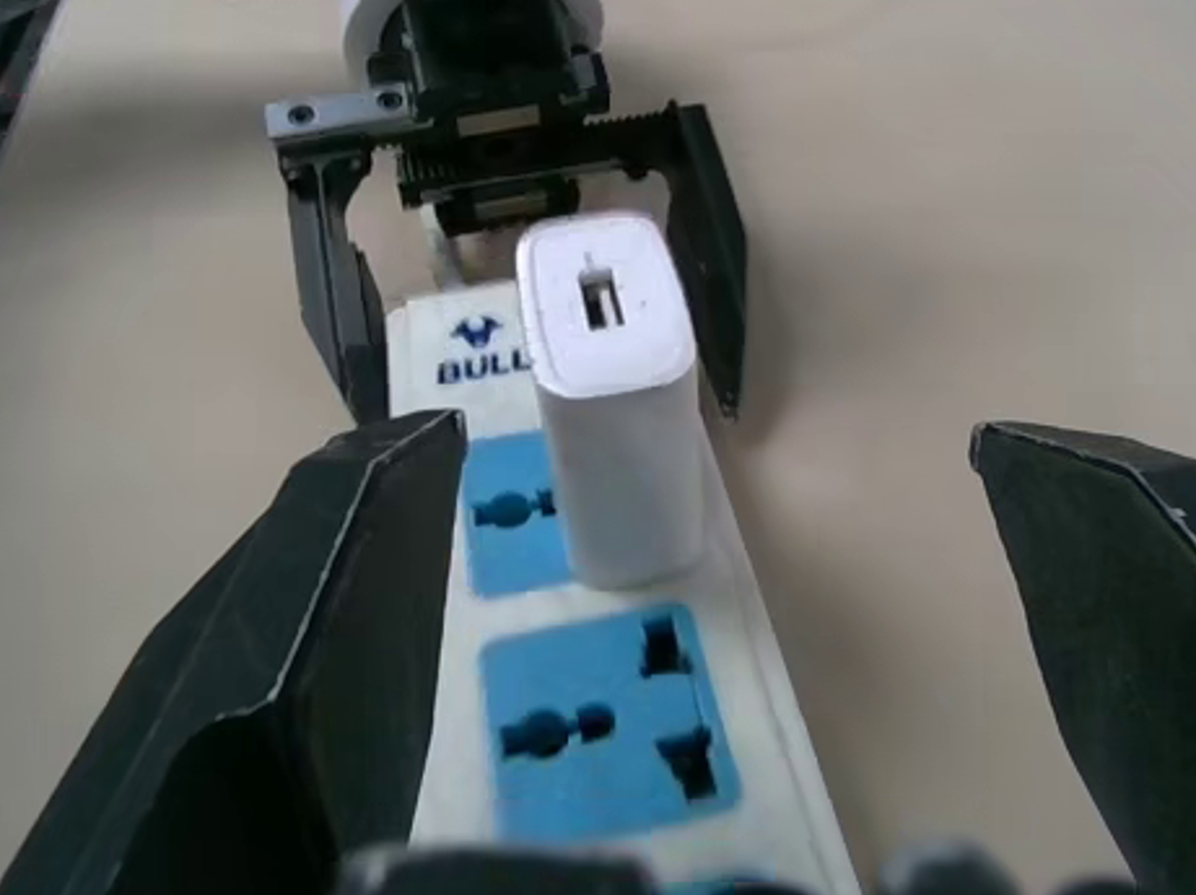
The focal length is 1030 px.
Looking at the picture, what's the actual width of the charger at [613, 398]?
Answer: Around 2.2 cm.
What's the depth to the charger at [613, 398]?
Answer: Around 13.7 cm.
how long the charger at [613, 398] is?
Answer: Around 5.8 cm.
